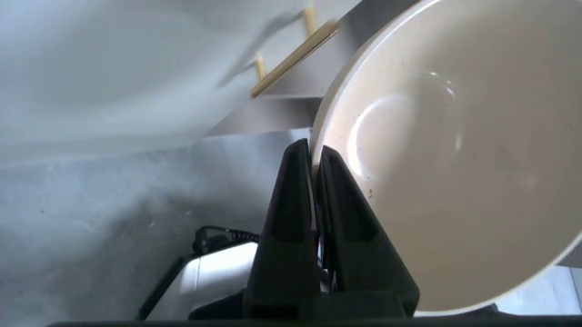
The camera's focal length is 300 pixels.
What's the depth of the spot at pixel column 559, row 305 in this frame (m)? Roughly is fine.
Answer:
approx. 1.84 metres
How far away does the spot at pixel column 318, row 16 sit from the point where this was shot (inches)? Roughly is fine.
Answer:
approx. 10 inches
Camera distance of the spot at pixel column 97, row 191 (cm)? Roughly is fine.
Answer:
approx. 72 centimetres
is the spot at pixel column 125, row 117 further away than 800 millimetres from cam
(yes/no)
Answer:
no
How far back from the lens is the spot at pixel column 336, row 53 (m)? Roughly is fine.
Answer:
approx. 0.63 metres
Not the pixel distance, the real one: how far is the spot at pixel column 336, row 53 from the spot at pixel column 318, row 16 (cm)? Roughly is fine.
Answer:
approx. 41 centimetres
